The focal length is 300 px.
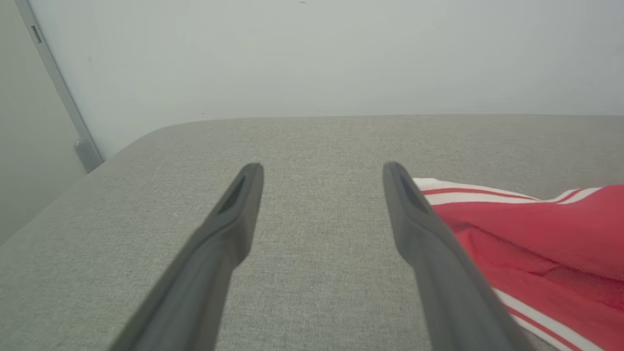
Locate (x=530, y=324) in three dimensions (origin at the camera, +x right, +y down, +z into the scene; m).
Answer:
(0.139, 0.096, 0.187)

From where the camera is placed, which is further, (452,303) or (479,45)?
(479,45)

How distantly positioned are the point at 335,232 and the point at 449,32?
0.50 meters

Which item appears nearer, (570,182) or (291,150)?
(570,182)

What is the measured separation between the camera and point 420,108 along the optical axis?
0.65 metres

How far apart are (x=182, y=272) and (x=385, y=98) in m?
0.64

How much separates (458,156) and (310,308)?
239 mm

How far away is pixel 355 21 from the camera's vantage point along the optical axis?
56.7 centimetres

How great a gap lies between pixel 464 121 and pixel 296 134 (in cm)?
24.6

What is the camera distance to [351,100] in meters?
0.67

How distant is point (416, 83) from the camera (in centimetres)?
62.0

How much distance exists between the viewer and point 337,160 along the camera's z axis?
359 millimetres

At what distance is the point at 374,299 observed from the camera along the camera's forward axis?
0.21 m

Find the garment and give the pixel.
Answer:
(589,247)

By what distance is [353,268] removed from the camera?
0.771 feet

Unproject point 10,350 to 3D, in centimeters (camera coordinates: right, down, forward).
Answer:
(-21.4, 12.5, 22.2)

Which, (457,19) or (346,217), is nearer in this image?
(346,217)

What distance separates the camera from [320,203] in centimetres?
29.7
